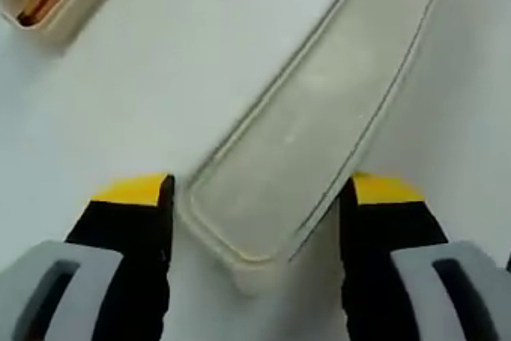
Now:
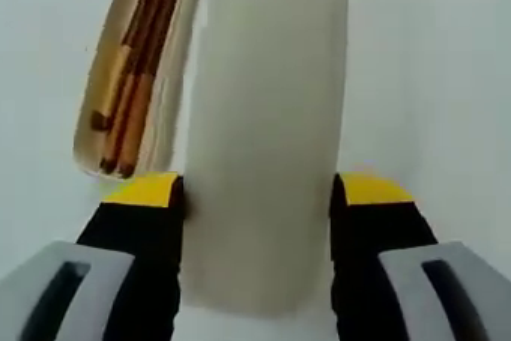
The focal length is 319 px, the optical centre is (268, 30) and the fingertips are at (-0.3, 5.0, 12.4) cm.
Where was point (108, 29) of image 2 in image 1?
out of view
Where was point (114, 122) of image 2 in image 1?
out of view
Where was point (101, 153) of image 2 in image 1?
[24, 5]
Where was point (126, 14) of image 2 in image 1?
out of view
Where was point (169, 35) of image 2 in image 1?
out of view
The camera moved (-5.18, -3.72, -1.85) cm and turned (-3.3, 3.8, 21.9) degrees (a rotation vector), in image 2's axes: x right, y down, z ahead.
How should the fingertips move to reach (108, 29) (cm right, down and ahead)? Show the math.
Match in image 1: out of view, so can't triangulate
Depth by eye ≈ 18.2 cm
Right of the camera ≈ -10.0 cm
Down from the camera ≈ -0.1 cm
From the fingertips = (right, down, depth) - fingertips = (-10.0, -0.1, 18.2) - (-0.3, 5.0, 12.4) = (-9.7, -5.1, 5.8) cm
Would closing now pinch that exact spot? no
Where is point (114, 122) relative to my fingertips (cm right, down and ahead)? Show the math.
Match in image 1: out of view, so can't triangulate
Depth by eye ≈ 16.3 cm
Right of the camera ≈ -8.8 cm
Down from the camera ≈ 5.3 cm
From the fingertips = (right, down, depth) - fingertips = (-8.8, 5.3, 16.3) - (-0.3, 5.0, 12.4) = (-8.5, 0.3, 3.9) cm
Would closing now pinch that exact spot? no
